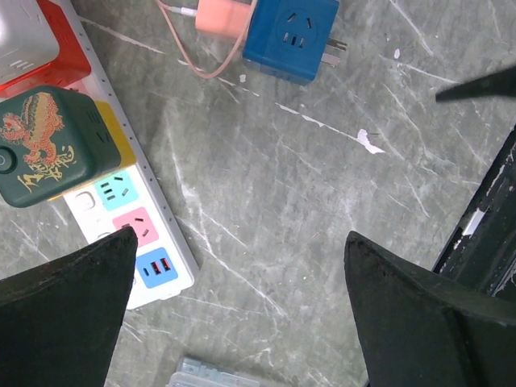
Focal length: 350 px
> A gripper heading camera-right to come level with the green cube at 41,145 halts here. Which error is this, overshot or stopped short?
overshot
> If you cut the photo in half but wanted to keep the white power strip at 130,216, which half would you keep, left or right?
left
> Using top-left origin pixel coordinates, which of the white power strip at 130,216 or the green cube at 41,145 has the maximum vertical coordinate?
the white power strip
